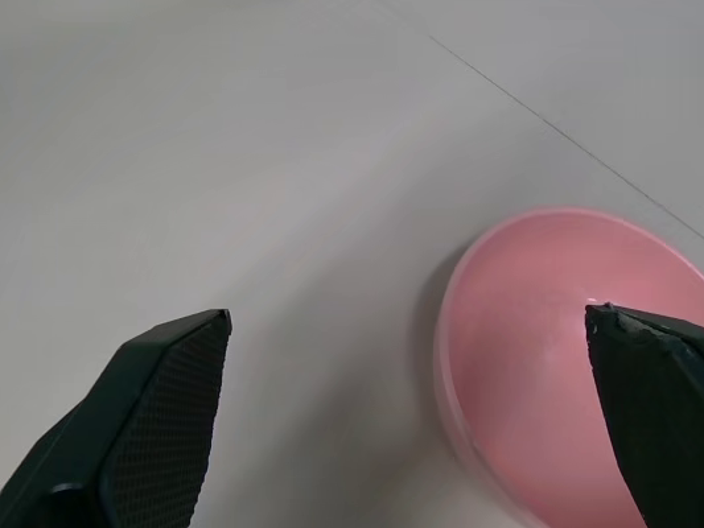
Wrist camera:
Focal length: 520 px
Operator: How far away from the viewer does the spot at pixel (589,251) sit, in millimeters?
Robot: That's 250 millimeters.
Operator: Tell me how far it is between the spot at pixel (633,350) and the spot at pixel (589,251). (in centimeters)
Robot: Straight line: 18.3 centimeters.
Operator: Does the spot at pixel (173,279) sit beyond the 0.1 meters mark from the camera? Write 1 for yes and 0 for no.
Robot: 1
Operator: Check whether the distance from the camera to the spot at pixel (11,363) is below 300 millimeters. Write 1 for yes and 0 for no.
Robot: 1
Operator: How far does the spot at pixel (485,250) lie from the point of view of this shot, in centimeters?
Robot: About 23.4 centimeters from the camera.
